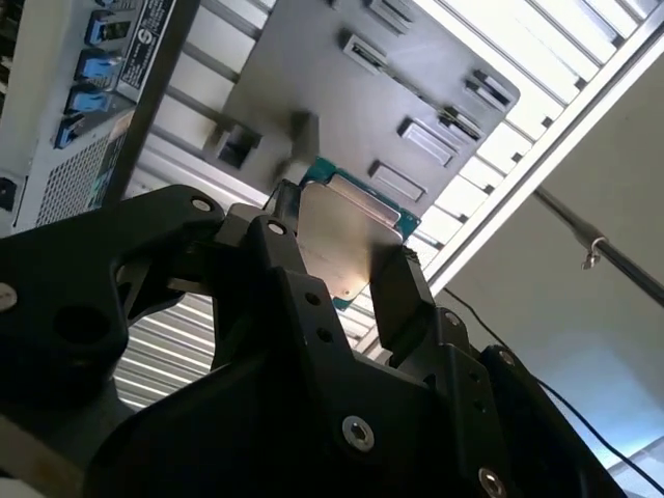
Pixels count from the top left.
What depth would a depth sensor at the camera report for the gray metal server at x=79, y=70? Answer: 21 cm.
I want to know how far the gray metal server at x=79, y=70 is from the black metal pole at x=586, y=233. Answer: 62 cm.
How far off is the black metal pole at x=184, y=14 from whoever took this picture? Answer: 31 cm.
